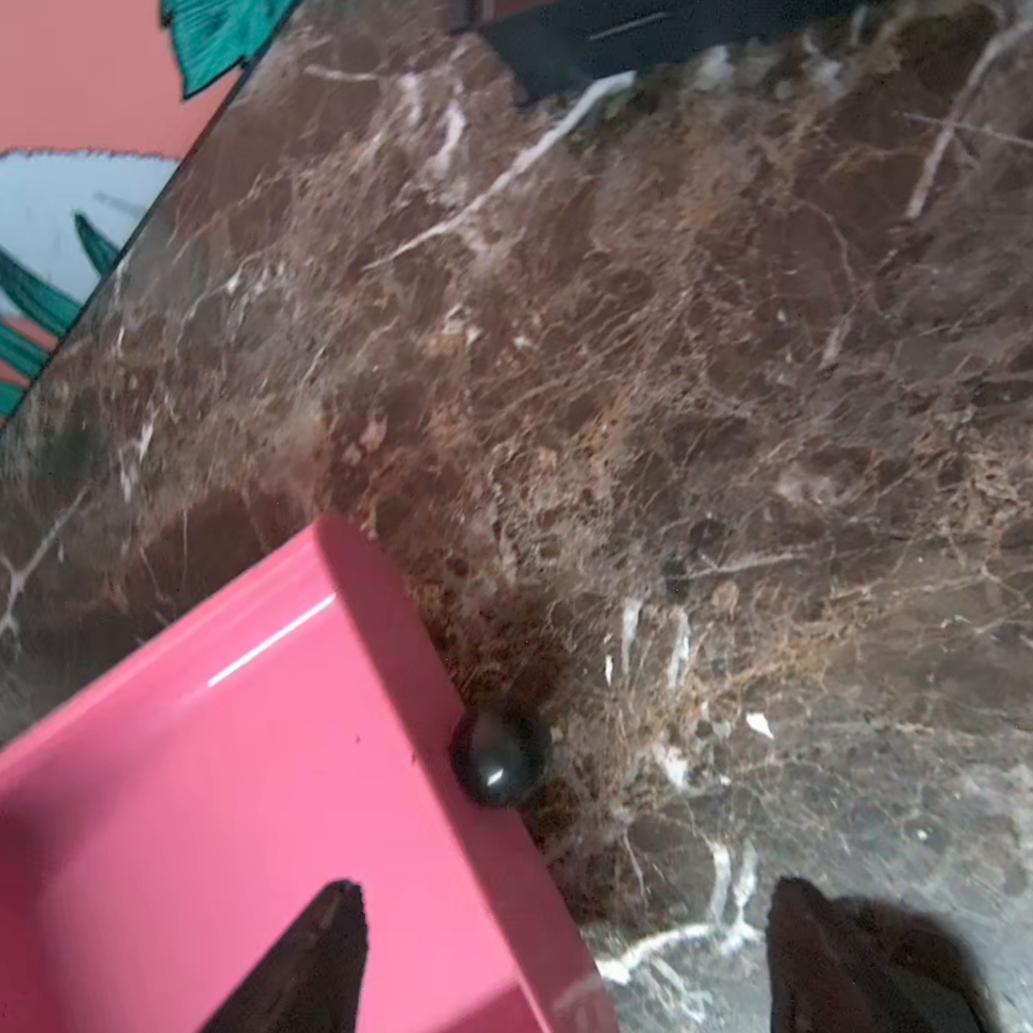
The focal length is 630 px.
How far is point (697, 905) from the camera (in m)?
0.20
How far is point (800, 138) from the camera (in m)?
0.18
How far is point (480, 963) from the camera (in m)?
0.20
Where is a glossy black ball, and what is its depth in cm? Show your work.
Pixel: (502, 737)
Opposite edges: (451, 754), (549, 754)
Apparent span = 549 - 451 = 98 px
True span ~ 2.8 cm
Depth = focal length * true span / apparent span = 630 * 2.8 / 98 = 18.0 cm
